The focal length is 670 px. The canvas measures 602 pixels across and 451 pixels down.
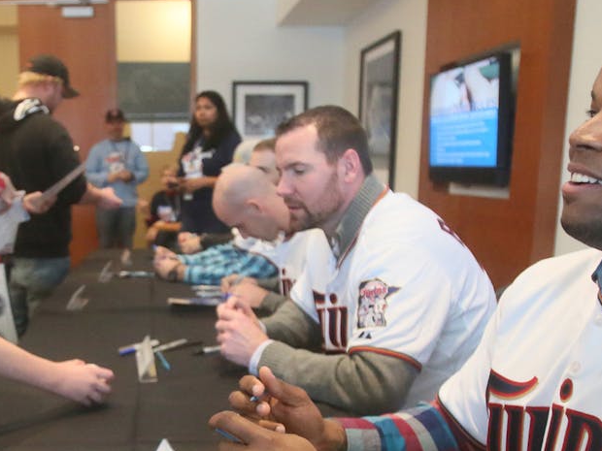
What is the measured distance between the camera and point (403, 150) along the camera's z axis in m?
4.81

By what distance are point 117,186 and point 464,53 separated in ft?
10.3

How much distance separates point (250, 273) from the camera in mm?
3071

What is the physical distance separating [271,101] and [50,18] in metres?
2.17

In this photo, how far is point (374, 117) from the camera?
5396 mm

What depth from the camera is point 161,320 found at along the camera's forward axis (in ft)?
7.03

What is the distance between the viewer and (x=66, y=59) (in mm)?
6050

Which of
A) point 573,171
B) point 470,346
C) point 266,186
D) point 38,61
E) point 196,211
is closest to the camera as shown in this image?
point 573,171

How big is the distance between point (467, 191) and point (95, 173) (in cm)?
328

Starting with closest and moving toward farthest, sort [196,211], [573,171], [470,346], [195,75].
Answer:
[573,171]
[470,346]
[196,211]
[195,75]

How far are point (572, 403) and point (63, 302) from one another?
1.97 m

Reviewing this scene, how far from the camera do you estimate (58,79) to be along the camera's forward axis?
11.0 ft

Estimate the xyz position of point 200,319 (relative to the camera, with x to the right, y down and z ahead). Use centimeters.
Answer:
(-34, 31, 219)

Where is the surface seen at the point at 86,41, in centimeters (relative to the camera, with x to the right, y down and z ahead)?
(-199, -170, 608)

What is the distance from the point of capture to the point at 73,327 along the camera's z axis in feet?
6.63

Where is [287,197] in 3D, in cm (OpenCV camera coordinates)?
(-5, -8, 192)

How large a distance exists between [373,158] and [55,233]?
3019mm

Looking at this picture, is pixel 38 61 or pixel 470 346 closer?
pixel 470 346

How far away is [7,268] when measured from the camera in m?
3.04

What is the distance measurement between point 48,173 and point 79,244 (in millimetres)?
3491

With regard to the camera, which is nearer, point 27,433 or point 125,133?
point 27,433

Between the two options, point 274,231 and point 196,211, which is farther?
point 196,211

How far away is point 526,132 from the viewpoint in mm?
3012
